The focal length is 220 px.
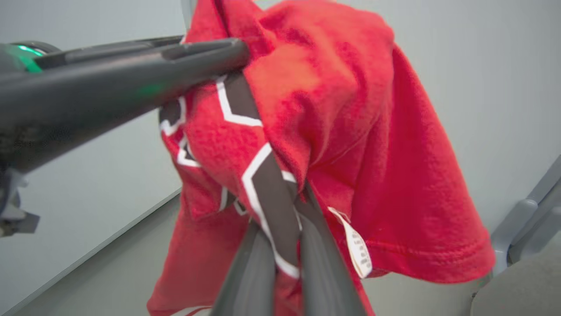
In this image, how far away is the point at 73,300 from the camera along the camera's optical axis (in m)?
0.501

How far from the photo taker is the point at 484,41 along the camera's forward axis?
0.402m

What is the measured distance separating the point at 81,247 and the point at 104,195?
142 mm

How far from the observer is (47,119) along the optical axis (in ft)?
0.214

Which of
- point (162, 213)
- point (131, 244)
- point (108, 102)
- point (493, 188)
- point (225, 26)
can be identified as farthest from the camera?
point (162, 213)

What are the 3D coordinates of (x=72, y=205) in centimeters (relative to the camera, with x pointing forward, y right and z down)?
(47.9, -47.9, 11.1)

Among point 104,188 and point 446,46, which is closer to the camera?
point 446,46

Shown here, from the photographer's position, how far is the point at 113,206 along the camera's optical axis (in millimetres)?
566

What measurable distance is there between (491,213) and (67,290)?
1.111m

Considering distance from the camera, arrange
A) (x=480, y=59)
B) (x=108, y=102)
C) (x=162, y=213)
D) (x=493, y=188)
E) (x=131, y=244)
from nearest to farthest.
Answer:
(x=108, y=102), (x=480, y=59), (x=493, y=188), (x=131, y=244), (x=162, y=213)

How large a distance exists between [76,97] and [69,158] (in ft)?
1.800

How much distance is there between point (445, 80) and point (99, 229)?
3.002 ft

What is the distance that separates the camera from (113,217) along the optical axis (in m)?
0.574

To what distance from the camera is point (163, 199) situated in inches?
27.58

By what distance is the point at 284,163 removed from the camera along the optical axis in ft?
0.263

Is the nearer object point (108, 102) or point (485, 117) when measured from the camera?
point (108, 102)

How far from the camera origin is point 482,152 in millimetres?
488

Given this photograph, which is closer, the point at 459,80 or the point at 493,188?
the point at 459,80

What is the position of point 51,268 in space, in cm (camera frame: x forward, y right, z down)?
(47.0, -53.2, 26.0)

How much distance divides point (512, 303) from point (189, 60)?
51.0 cm

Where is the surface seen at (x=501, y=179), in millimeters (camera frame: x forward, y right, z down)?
(493, 527, 53)

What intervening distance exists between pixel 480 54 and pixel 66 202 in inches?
36.98

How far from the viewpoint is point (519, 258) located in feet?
1.708
